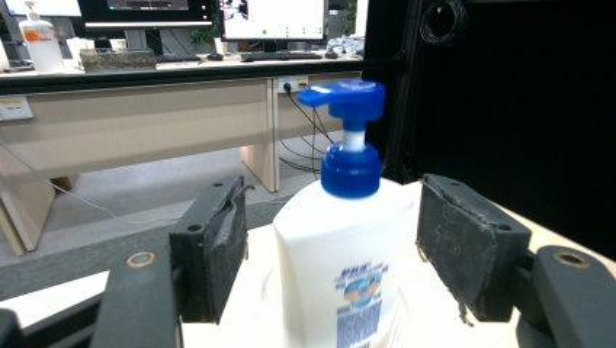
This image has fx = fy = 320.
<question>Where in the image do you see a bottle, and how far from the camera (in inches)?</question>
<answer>(347, 254), 7.5 in</answer>
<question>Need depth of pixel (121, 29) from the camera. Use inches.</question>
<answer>61.5 in</answer>
